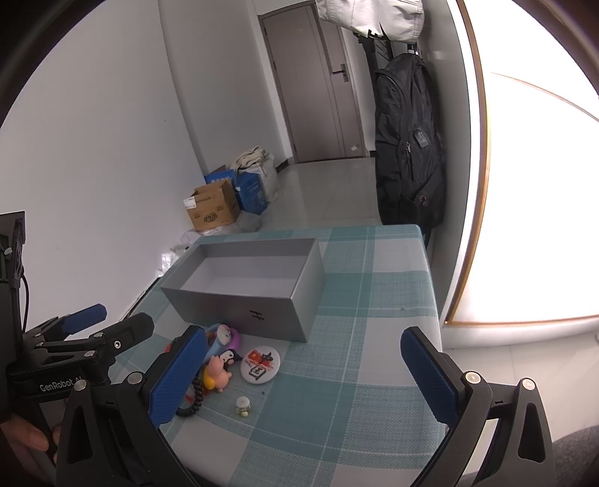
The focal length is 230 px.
How much distance separates the camera from the point at (374, 264)?

29.0 centimetres

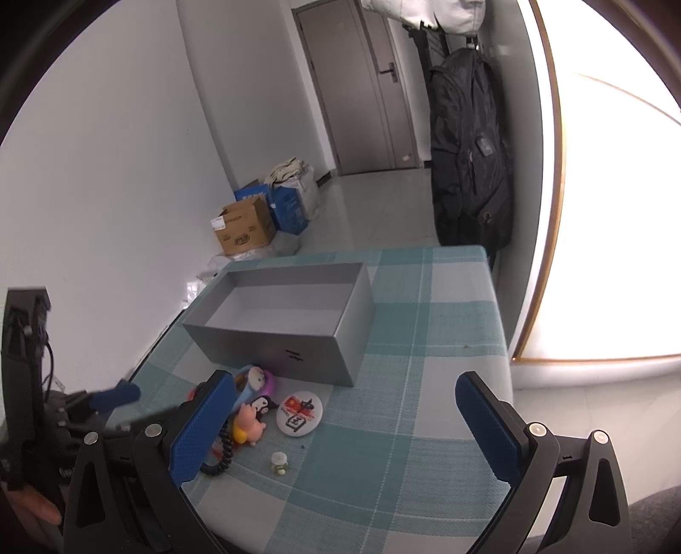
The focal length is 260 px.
How much distance separates the camera from the point at (273, 369)?

23.1 centimetres

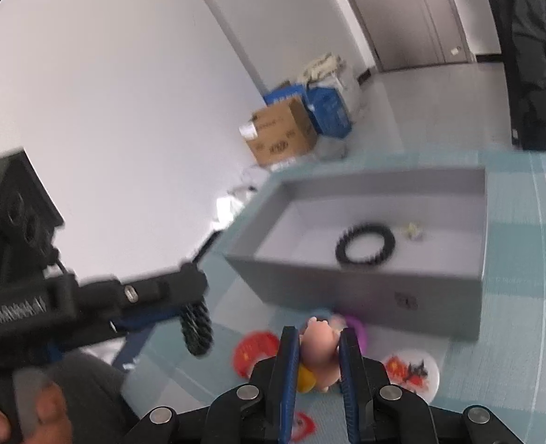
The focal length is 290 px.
How much distance separates the camera from the point at (540, 404)?

7.6 centimetres

